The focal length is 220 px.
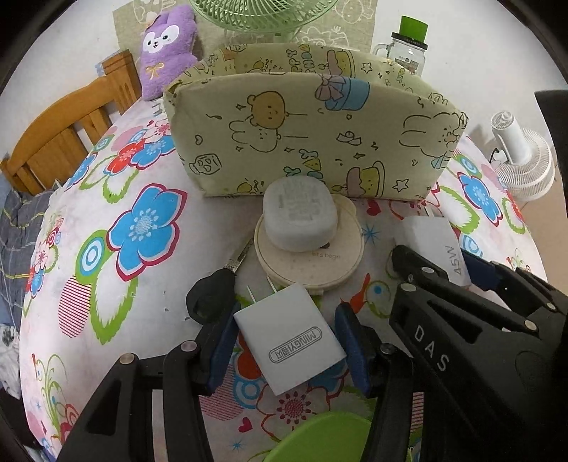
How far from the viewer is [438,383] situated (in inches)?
1.82

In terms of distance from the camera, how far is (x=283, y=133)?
0.374 feet

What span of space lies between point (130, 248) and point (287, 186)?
137mm

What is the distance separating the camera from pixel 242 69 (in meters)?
0.178

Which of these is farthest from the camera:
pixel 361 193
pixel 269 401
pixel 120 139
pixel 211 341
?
pixel 120 139

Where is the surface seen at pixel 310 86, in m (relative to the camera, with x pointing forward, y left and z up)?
(0.086, -0.012, 0.080)

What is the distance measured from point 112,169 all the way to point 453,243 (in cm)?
36.9

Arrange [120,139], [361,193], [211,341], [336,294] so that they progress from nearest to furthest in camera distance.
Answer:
[211,341] < [336,294] < [361,193] < [120,139]

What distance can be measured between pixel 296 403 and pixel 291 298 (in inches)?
2.51

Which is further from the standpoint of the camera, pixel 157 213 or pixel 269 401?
pixel 157 213

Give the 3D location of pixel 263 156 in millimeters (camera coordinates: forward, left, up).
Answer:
(131, 15, 59)

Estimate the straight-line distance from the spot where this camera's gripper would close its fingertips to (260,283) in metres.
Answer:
0.022

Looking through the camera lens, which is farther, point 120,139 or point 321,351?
point 120,139

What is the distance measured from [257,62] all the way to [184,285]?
9.26 inches

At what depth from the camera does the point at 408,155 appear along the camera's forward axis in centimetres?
12.2

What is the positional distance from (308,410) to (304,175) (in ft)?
0.495

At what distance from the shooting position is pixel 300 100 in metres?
0.093

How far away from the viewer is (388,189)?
6.12 inches

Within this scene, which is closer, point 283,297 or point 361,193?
point 283,297

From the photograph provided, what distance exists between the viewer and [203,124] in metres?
0.104

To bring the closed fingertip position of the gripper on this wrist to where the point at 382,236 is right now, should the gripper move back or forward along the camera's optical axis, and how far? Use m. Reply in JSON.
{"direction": "forward", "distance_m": 0.025}

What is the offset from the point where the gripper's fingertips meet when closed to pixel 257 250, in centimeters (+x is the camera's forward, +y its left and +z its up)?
(1.0, 1.9, 3.4)

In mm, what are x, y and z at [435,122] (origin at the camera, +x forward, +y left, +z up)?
(94, -92, 78)

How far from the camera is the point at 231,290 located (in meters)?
0.133

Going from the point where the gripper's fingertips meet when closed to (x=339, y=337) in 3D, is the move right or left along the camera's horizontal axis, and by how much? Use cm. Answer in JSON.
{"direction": "right", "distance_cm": 2.7}

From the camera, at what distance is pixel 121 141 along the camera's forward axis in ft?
0.775

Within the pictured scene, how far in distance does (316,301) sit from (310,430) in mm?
80
